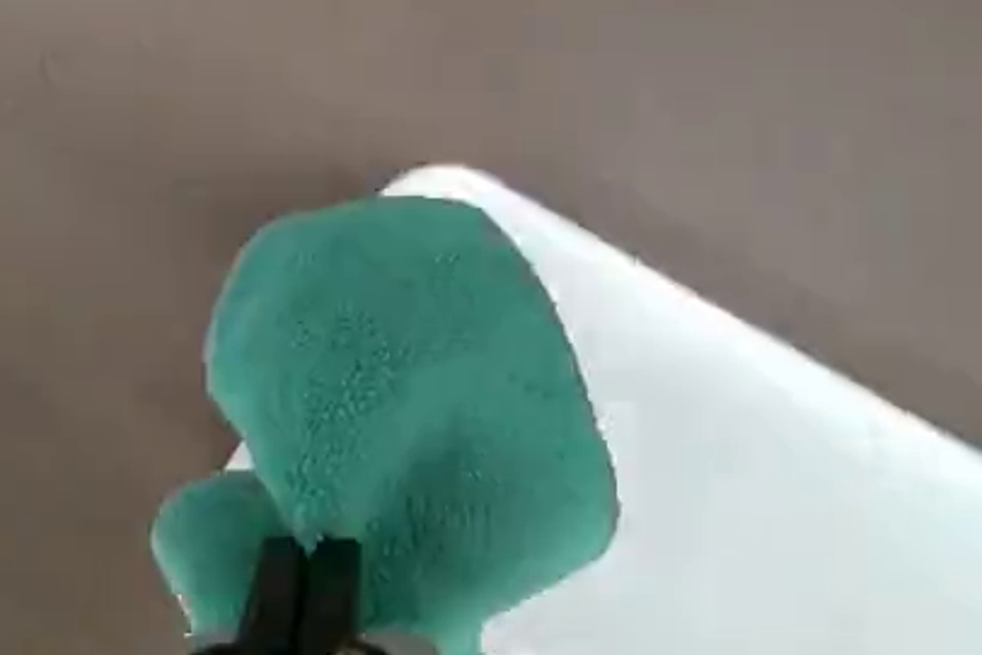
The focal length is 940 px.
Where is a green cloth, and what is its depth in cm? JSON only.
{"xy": [390, 361], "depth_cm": 16.5}
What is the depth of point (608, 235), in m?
0.355
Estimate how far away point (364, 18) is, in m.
0.372
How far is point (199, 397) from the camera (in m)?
0.392
